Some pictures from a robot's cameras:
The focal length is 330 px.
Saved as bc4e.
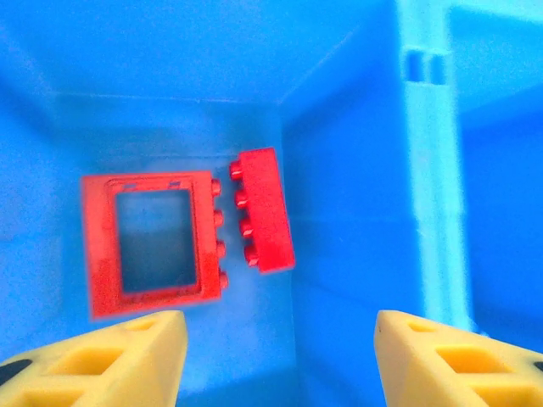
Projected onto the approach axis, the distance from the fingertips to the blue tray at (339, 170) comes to 3 inches.
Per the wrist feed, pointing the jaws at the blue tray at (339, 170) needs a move up.
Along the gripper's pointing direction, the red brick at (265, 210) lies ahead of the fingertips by 3 inches.
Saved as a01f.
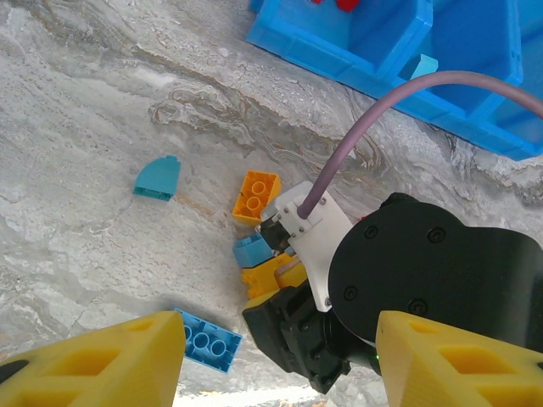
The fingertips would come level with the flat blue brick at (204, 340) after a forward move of 5 inches.
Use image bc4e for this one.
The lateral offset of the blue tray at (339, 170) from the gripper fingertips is 1 inch right.
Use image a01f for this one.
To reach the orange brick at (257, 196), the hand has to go left.
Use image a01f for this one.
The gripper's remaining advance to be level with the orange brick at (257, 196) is 8 inches.
